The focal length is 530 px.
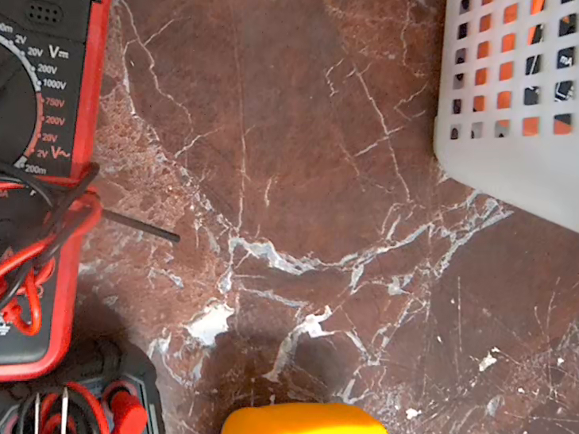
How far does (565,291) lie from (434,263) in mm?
90

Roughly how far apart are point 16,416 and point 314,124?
6.63 inches

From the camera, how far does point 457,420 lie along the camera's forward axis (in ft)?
1.047

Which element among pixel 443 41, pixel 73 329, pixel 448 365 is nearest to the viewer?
pixel 73 329

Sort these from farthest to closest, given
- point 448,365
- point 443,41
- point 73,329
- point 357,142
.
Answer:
point 448,365 > point 443,41 > point 357,142 > point 73,329

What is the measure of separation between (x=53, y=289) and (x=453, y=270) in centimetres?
20.9

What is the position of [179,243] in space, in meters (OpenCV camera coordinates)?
(-0.046, 0.010, 0.224)

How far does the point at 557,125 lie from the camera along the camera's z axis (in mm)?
218

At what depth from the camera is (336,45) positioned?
25.7cm

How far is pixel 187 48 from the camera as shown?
8.53 inches

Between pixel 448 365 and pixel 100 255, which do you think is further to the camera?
pixel 448 365

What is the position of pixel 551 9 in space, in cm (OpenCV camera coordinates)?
(8.5, -6.8, 21.8)

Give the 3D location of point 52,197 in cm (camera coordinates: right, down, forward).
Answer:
(-7.1, -0.5, 14.9)

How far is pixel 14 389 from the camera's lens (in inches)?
6.56

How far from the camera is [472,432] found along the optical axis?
325 mm

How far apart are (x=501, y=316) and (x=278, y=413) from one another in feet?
0.496

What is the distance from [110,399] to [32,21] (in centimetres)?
12.4

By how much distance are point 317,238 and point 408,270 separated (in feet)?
0.178

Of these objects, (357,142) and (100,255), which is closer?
(100,255)

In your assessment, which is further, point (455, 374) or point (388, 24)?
point (455, 374)

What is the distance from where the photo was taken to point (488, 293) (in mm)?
322

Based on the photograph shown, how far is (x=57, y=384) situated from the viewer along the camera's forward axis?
16.4 cm

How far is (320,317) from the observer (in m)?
0.267
